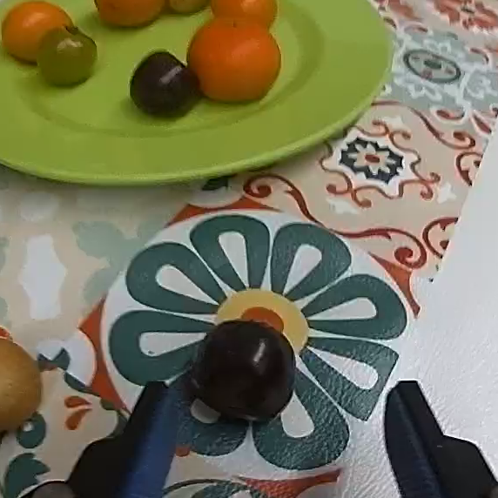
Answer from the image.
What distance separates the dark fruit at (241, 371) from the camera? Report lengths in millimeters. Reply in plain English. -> Looking through the camera, the dark fruit at (241, 371) is about 136 millimeters away.
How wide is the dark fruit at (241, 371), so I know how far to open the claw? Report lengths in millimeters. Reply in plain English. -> The estimated width of the dark fruit at (241, 371) is 27 millimeters.
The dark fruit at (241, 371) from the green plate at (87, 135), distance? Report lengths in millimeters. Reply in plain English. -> The Euclidean distance from the dark fruit at (241, 371) to the green plate at (87, 135) measures 118 millimeters.
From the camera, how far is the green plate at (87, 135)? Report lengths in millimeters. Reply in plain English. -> The green plate at (87, 135) is at a depth of 198 millimeters.
